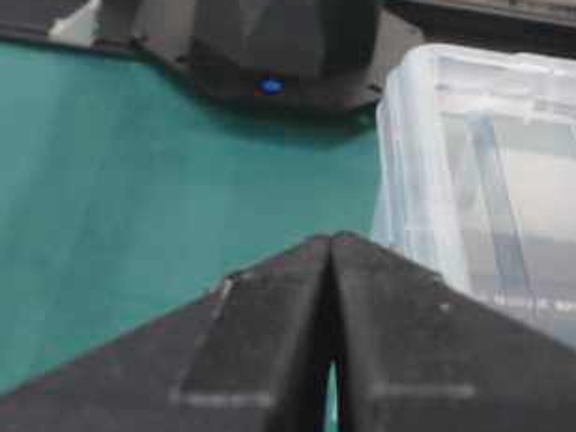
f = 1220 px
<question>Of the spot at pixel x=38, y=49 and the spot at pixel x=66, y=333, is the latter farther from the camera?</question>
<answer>No</answer>
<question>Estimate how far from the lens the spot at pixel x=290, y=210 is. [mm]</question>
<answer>695</answer>
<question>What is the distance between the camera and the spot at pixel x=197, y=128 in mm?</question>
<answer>763</answer>
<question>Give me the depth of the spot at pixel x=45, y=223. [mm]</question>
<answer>655</answer>
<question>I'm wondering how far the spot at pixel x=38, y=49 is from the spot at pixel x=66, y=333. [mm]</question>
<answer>303</answer>
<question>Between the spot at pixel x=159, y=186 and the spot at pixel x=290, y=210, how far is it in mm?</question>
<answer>77</answer>
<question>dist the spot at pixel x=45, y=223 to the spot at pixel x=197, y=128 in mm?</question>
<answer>143</answer>
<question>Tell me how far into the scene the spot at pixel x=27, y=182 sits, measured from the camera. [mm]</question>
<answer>687</answer>
